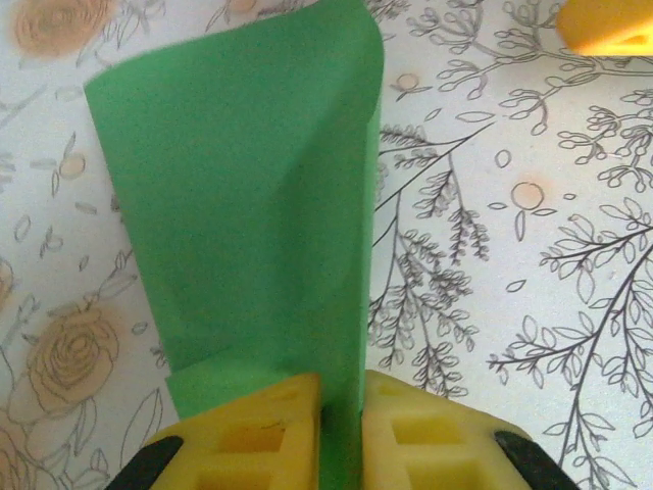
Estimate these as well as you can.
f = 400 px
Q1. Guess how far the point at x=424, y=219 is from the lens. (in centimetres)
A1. 11.6 cm

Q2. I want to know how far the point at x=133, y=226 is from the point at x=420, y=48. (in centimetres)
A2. 11.4 cm

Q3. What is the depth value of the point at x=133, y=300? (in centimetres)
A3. 11.6 cm

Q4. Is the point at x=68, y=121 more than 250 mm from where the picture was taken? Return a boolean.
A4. false

